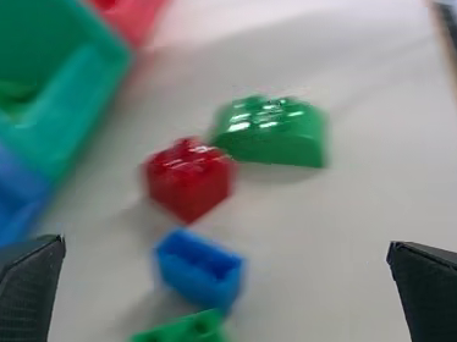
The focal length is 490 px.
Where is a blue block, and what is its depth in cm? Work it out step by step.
Location: (197, 268)
Edge pixels: (156, 249), (240, 291)
Apparent size = √((240 - 156)² + (291 - 249)²) = 94 px
Physical size ≈ 3.6 cm
Distance = focal length × physical size / apparent size = 490 × 3.6 / 94 = 18.8 cm
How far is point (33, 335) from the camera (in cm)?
8.4
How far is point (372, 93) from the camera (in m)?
0.296
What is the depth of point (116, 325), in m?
0.190
